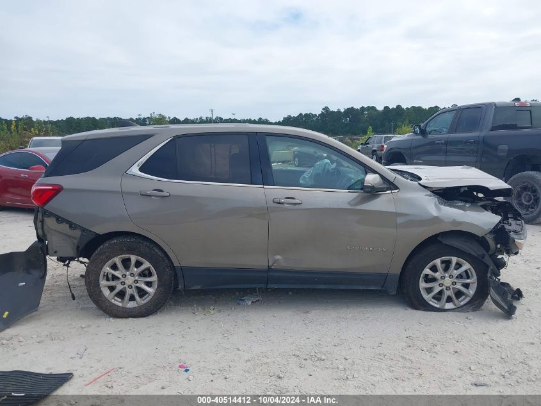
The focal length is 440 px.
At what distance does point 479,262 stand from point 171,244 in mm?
2975

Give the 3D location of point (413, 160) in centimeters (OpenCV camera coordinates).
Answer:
(321, -95, 988)

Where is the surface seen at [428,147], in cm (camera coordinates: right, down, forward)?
(340, -120, 945)

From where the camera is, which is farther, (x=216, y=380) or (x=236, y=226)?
(x=236, y=226)

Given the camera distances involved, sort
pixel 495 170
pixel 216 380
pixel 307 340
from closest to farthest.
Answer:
pixel 216 380 → pixel 307 340 → pixel 495 170

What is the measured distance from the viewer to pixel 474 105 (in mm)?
8727

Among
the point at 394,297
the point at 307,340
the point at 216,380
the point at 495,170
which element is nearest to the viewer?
the point at 216,380

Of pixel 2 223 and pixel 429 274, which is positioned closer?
pixel 429 274

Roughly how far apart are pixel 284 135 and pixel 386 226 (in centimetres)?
134

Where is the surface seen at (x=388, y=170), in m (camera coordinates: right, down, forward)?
(1.19, -0.33, 4.43)

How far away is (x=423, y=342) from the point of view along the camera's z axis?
12.3ft

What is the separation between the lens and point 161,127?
4512 millimetres

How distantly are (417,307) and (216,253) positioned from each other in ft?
6.71

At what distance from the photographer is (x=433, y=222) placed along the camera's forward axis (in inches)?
165

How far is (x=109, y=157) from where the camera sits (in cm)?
434

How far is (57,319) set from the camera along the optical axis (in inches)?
171

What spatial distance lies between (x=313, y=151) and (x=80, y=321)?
9.26 ft

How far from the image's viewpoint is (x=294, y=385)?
10.4 feet

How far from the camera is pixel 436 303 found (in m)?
4.30

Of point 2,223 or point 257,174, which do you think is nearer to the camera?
point 257,174

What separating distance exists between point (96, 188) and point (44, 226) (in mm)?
638

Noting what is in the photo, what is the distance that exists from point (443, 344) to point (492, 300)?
2.91ft

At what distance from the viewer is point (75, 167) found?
14.2 ft
